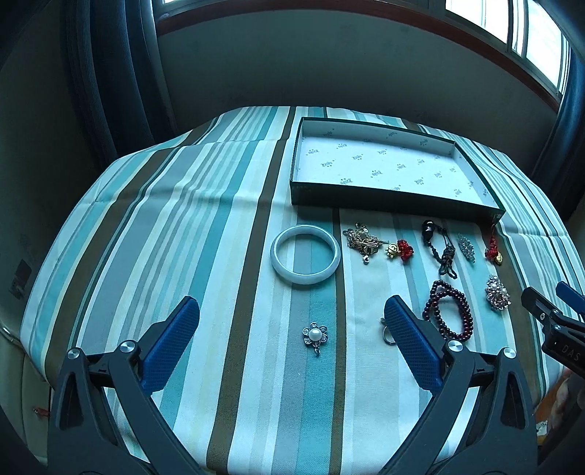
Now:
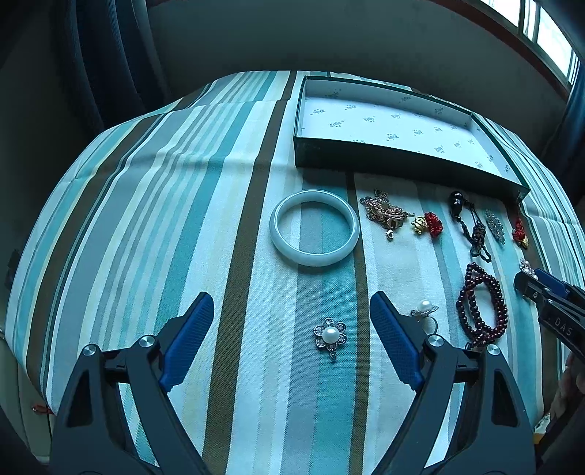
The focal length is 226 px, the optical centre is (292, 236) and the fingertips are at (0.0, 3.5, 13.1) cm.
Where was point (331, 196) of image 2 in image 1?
[319, 229]
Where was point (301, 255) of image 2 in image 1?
[294, 275]
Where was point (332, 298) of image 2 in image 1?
[317, 308]
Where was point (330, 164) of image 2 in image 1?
[320, 202]
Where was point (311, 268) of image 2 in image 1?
[302, 285]
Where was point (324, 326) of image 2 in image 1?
[310, 328]
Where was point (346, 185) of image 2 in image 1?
[332, 220]
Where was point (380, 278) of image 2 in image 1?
[356, 293]
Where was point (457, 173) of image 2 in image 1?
[433, 204]
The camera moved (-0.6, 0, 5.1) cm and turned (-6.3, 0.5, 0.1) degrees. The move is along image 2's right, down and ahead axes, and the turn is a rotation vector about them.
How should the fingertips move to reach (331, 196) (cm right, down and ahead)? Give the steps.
In image 1: (319, 229)
Lens distortion: small
Corrected for the turn = (319, 229) rotated by (6.3, -0.5, -0.1) degrees = (317, 204)
Parallax in x = 317 - 331 = -14 px
Pixels from centre = 317 - 292 = 25 px
Depth = (focal length * move right - pixels from centre * move ahead) / parallax = (226 * (-0.6) - 25 * 5.1) / (-14) = (-135.6 - 127.5) / (-14) = -263.1 / (-14) = 18.8 cm
Right of the camera ≈ 3.4 cm
Down from the camera ≈ -3.5 cm
Offset = (right, down, depth) - fingertips = (3.4, -3.5, 18.8) - (0.0, 3.5, 13.1) = (3.4, -7.0, 5.7) cm
Would the fingertips close on that exact spot? no
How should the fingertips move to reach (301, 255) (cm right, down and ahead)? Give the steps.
In image 1: (294, 275)
Lens distortion: small
Corrected for the turn = (294, 275) rotated by (6.3, -0.5, -0.1) degrees = (292, 250)
Parallax in x = 292 - 301 = -9 px, too small to triangulate
Estimated depth ≈ 15.4 cm
Right of the camera = (x - centre x) * depth / focal length = (301 - 292) * 15.4 / 226 = 0.6 cm
Down from the camera = (y - centre y) * depth / focal length = (255 - 236) * 15.4 / 226 = 1.3 cm
Offset = (right, down, depth) - fingertips = (0.6, 1.3, 15.4) - (0.0, 3.5, 13.1) = (0.6, -2.2, 2.3) cm
Would the fingertips close on that exact spot? no
